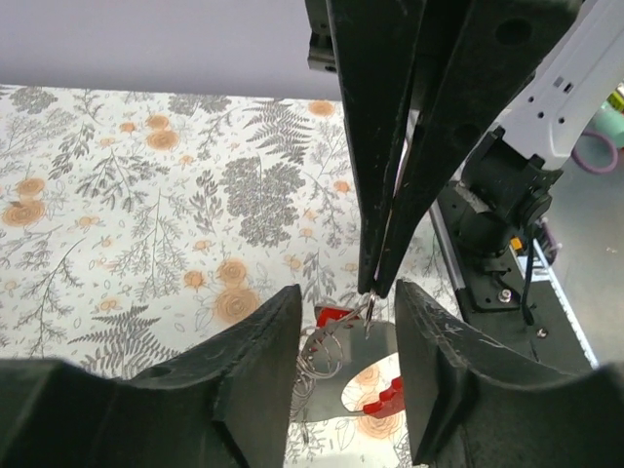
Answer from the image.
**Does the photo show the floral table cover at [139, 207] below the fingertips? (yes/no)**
no

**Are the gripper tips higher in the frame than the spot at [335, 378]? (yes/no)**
yes

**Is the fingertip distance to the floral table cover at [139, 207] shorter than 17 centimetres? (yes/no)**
no

